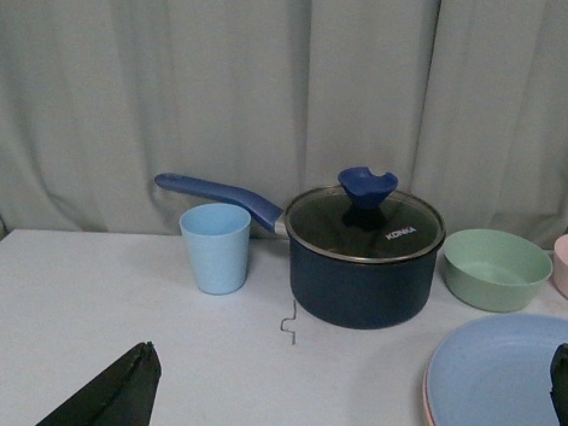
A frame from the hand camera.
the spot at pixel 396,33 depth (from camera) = 49.1 cm
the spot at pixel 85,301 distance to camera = 53.9 cm
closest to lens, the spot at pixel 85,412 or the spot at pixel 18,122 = the spot at pixel 85,412
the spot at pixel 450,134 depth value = 54.0 cm
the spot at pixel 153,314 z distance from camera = 51.7 cm
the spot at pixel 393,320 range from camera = 49.2 cm
